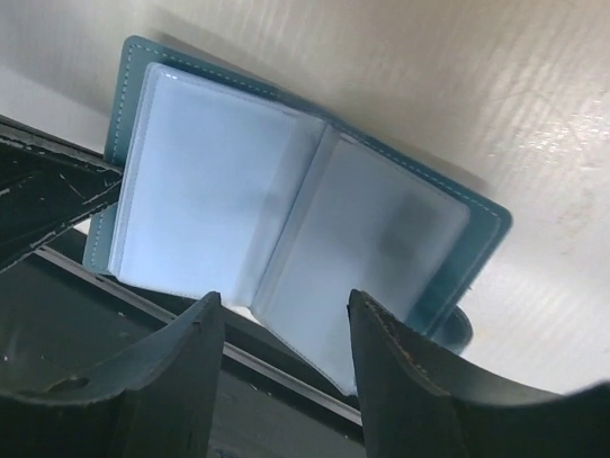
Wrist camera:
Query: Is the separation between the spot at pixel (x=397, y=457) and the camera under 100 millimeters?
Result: Yes
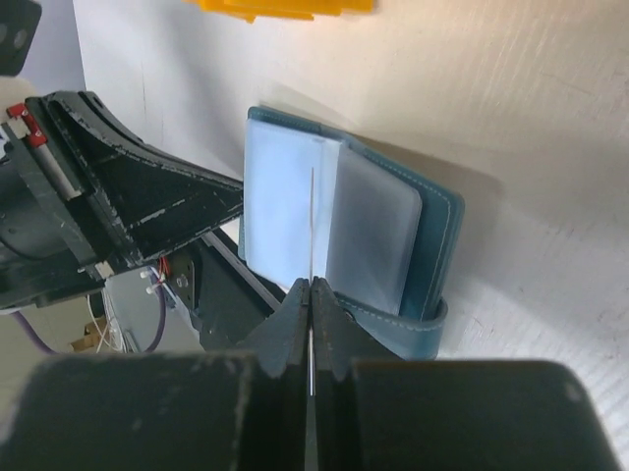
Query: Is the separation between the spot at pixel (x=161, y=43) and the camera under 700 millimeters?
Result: Yes
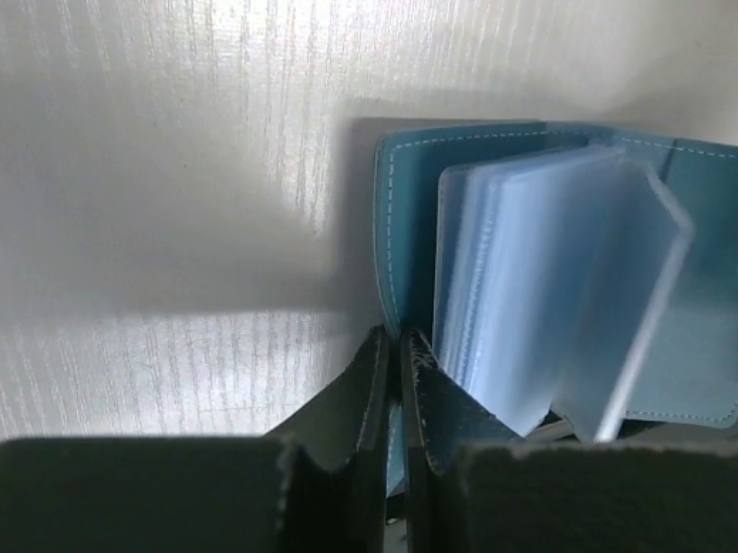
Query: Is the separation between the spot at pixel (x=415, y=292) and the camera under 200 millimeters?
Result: Yes
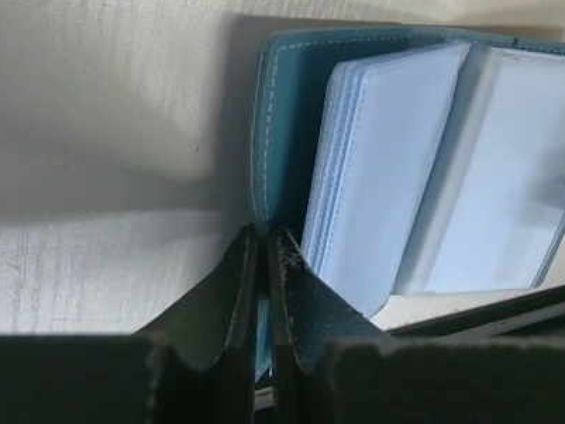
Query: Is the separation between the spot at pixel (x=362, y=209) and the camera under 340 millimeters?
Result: Yes
